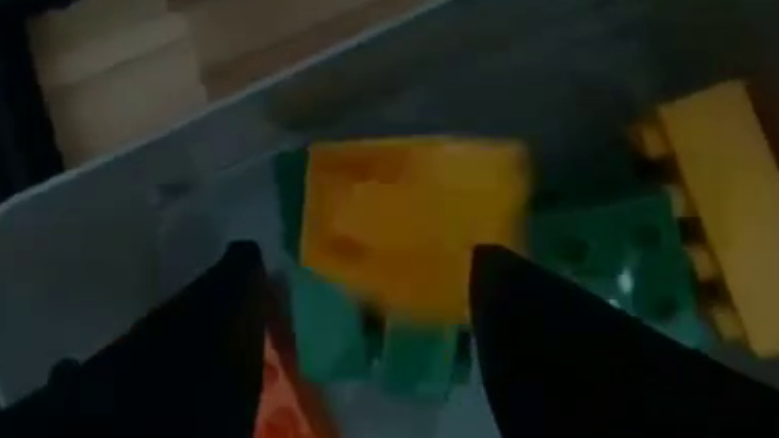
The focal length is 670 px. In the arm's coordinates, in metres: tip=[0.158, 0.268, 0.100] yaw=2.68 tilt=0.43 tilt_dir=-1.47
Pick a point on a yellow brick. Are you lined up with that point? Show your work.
Yellow brick: pixel (406, 220)
Where the gripper would land: (406, 251)
Gap right in the image ≈ 0.000 m
Gap up in the image ≈ 0.007 m
Image right, in the arm's axes = (cos(yaw), sin(yaw)) = (cos(2.68), sin(2.68)) = (-0.895, 0.445)
Image up, in the arm's axes = (-sin(yaw), cos(yaw)) = (-0.445, -0.895)
Move = gap right × image right + gap up × image up = 0.000 × (-0.895, 0.445) + 0.007 × (-0.445, -0.895) = (-0.003, -0.006) m
New position = tip + move = (0.158, 0.268) + (-0.003, -0.006) = (0.155, 0.262) m
Distance to move = √((-0.003)² + (-0.006)²) = 0.007 m
Lined up (within 0.02 m)? 0.007 < 0.02, so yes
